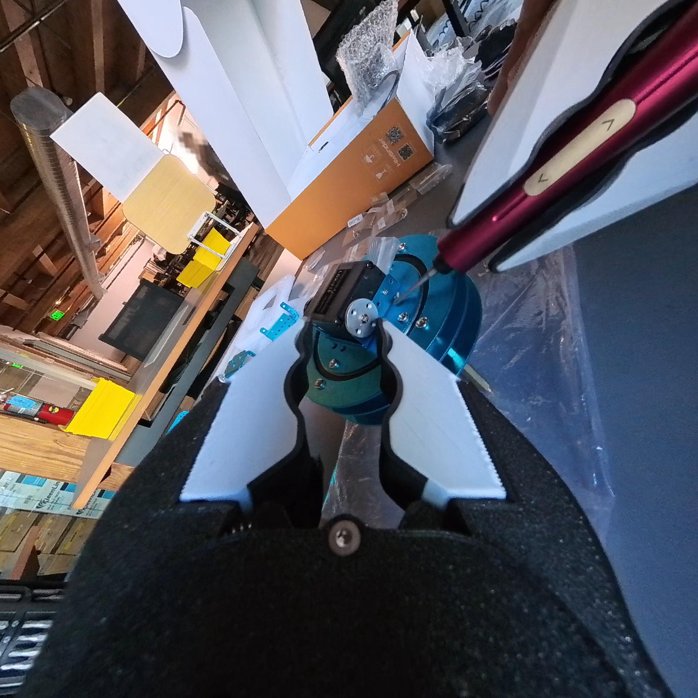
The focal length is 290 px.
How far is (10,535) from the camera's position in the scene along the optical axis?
2.82 m

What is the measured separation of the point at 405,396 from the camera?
3.48 inches

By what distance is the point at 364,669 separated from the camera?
38mm

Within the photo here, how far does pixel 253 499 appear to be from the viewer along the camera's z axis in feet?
0.21

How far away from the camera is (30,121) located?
2971 mm

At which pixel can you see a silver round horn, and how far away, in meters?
(362, 313), 0.148 meters

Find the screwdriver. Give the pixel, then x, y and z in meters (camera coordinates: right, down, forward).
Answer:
[566, 158], at (0.070, -0.061, 0.094)

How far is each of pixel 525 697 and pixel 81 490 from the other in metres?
1.35

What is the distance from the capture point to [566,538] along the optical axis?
0.06m

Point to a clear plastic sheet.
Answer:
[529, 340]

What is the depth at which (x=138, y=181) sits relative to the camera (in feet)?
3.44

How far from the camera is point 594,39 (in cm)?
8.1

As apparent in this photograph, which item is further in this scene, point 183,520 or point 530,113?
point 530,113

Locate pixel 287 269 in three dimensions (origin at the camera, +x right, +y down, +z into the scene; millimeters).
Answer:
(-127, -163, 604)

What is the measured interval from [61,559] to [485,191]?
4.75 metres

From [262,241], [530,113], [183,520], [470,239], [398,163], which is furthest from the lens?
[262,241]

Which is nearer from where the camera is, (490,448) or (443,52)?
(490,448)

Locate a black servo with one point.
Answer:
(340, 291)

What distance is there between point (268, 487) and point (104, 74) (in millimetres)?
7441

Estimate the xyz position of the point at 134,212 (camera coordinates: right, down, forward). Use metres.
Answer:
(-0.763, -0.486, 1.043)

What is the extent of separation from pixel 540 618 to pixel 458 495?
22mm
